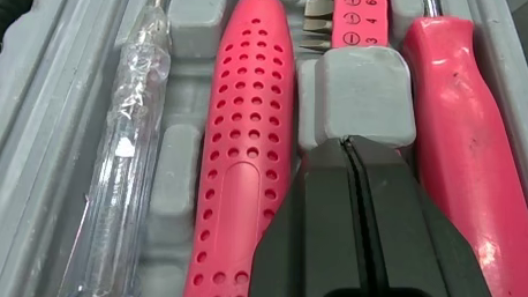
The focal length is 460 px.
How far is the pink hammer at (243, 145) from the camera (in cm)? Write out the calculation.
Actual span ≈ 2.0 cm
Edges: (204, 139), (291, 153)
Span in the image = √((291 − 204)² + (153 − 139)²) = 88 px
Distance from the camera = focal length × actual span / span in the image = 460 × 2.0 / 88 = 10.5 cm
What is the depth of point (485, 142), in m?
0.10
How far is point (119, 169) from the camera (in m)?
0.10
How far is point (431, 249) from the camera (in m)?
0.06
